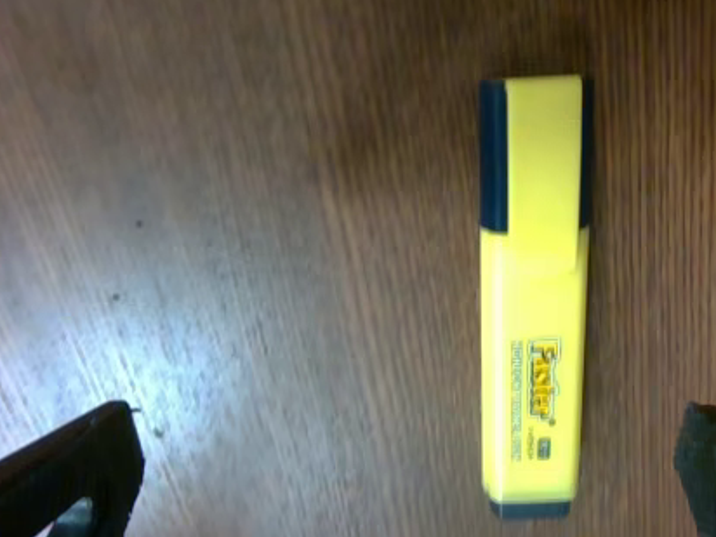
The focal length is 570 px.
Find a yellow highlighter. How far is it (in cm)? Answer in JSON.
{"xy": [536, 110], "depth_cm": 11.7}
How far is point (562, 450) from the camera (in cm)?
14.7
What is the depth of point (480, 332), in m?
0.151
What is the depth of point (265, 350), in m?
0.152
